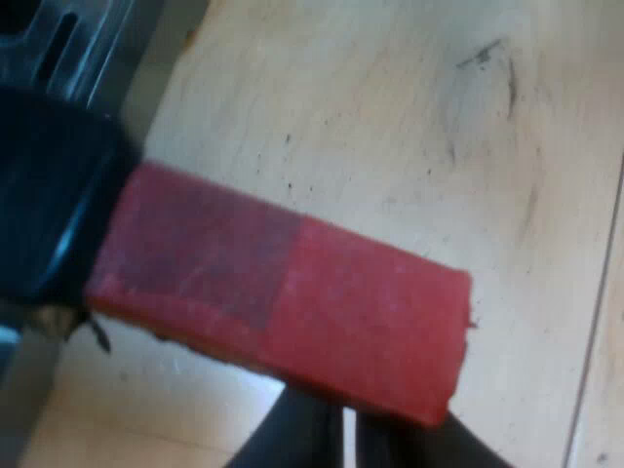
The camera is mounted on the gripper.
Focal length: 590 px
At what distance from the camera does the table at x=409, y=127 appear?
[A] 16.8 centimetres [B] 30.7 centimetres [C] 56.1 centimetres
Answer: B
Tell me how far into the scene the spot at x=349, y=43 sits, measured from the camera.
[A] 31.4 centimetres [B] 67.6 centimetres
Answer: A
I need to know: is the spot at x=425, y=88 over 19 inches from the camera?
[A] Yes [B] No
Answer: B
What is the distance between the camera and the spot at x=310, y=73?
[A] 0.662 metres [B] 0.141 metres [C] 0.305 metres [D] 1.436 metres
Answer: C
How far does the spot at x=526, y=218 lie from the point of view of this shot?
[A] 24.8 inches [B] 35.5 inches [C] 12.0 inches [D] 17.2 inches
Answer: C
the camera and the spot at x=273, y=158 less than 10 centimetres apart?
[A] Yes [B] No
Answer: B
